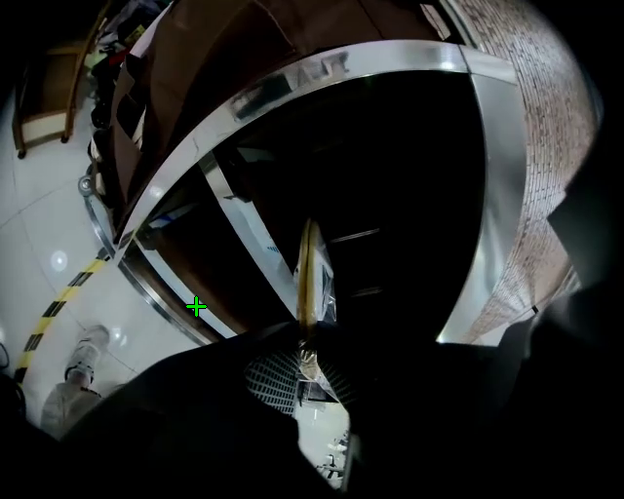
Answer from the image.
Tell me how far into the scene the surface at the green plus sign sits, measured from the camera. About 0.282 metres.
